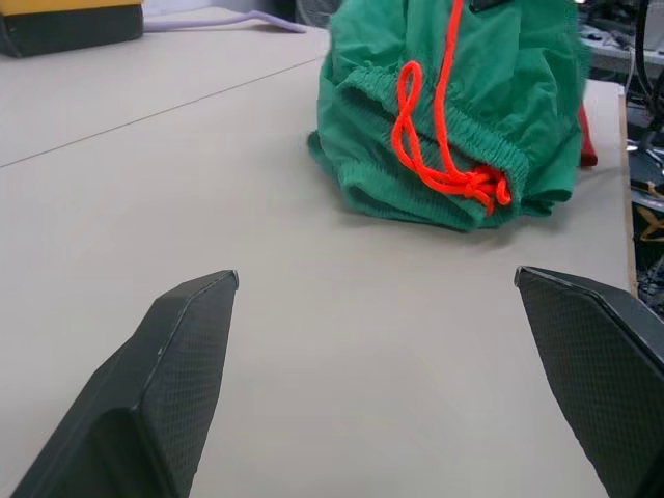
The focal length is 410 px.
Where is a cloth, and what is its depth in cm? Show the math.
Location: (508, 144)
Edge pixels: (317, 115), (576, 115)
Span in the image = 576 - 317 = 259 px
Actual span ~ 16.1 cm
Depth = focal length * actual span / span in the image = 410 * 16.1 / 259 = 25.5 cm
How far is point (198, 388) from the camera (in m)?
0.072
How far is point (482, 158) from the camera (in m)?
0.230
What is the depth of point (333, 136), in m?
0.259
